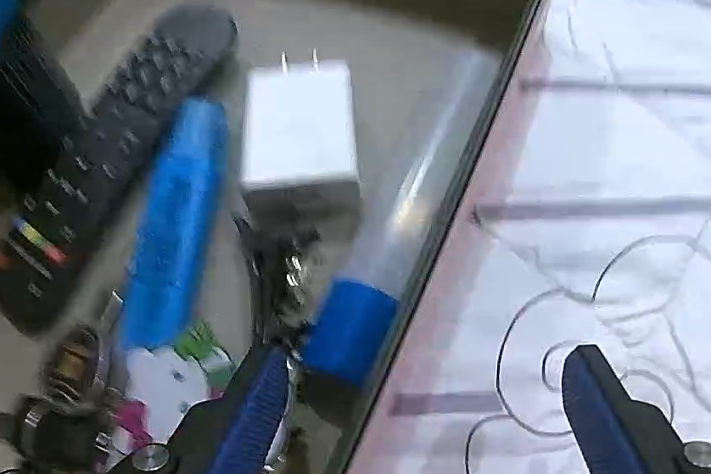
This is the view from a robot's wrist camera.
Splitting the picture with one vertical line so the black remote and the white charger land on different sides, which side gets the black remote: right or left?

left

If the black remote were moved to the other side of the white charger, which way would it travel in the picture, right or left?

right

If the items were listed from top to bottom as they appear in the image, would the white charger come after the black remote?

no

